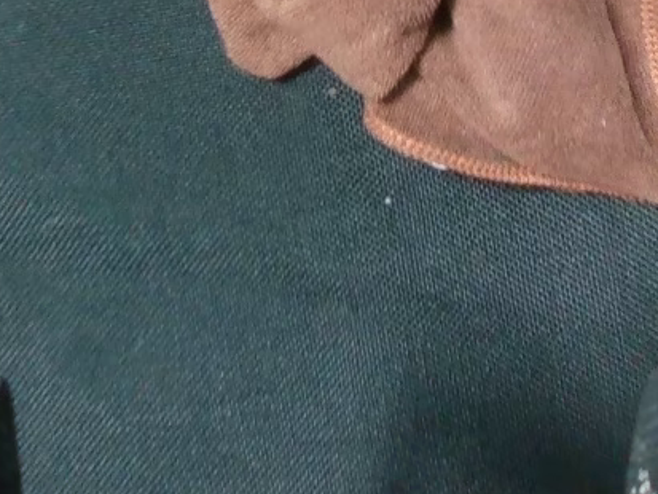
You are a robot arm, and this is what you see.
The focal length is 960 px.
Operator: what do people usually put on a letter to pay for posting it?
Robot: a postage stamp
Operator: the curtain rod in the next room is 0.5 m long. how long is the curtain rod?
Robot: 0.5 m
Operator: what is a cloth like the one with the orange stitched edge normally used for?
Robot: it's normally used for wiping or drying things.
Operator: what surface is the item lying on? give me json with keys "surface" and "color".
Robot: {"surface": "woven fabric", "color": "dark green"}
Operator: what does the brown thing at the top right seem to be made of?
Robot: soft fabric
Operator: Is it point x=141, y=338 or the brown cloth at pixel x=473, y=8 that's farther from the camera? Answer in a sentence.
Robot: For point x=141, y=338 versus the brown cloth at pixel x=473, y=8, the deeper object is point x=141, y=338.
